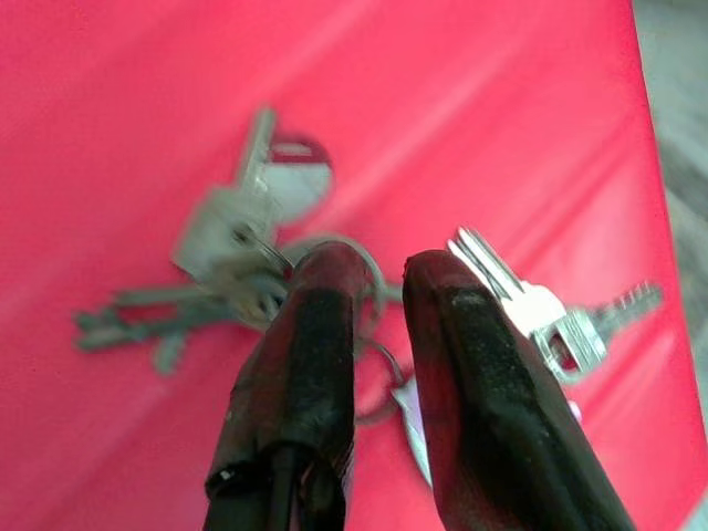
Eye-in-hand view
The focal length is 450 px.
Input: Which of the two, the point at <170, 173> or the point at <441, 480>, is further from the camera?
Output: point at <170, 173>
Input: how far is it the point at <381, 410> to the point at <279, 91>
Give it in m. Digits only.
Output: 0.097
Input: How far into the scene is the point at <279, 91>, counting from the camera (m)? Digits only.
Output: 0.132
Input: Depth of the point at <302, 259> from the viewer (m)? Digits only.
Output: 0.105
